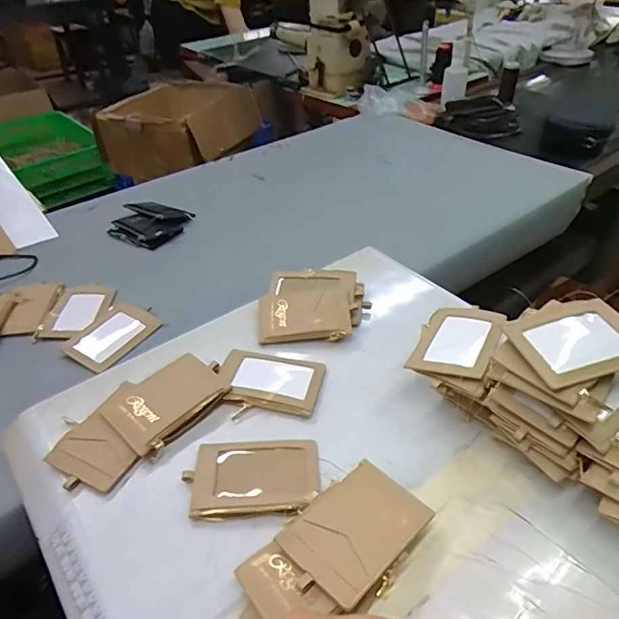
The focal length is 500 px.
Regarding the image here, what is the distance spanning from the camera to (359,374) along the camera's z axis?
21.25 inches

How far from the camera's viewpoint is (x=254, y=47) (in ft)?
6.083

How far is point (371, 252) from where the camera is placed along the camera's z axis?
2.410 ft

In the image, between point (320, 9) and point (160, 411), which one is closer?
point (160, 411)

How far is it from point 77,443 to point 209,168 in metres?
0.760

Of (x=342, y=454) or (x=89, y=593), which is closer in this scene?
(x=89, y=593)

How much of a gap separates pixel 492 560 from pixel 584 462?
11.2 centimetres

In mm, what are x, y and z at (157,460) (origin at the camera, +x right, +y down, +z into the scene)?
(-142, 140, 462)

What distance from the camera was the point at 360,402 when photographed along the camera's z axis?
1.680 ft

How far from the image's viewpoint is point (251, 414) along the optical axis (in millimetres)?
502

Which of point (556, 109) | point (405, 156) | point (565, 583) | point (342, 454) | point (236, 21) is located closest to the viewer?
point (565, 583)

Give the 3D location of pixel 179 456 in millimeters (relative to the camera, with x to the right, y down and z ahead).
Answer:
(-122, 138, 466)

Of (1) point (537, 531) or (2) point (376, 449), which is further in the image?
(2) point (376, 449)

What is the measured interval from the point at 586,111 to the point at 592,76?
0.546 feet

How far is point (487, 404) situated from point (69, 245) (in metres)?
0.750

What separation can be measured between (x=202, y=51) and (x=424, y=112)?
46.56 inches

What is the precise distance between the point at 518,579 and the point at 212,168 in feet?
3.113

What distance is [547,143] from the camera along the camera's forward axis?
3.809 feet

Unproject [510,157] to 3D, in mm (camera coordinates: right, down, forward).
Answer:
(494, -373, 1217)

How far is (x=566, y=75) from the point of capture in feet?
6.014

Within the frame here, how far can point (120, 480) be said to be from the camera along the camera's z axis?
446 millimetres

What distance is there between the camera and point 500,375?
0.430m

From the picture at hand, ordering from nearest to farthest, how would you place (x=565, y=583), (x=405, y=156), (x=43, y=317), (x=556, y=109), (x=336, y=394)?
(x=565, y=583) < (x=336, y=394) < (x=43, y=317) < (x=405, y=156) < (x=556, y=109)
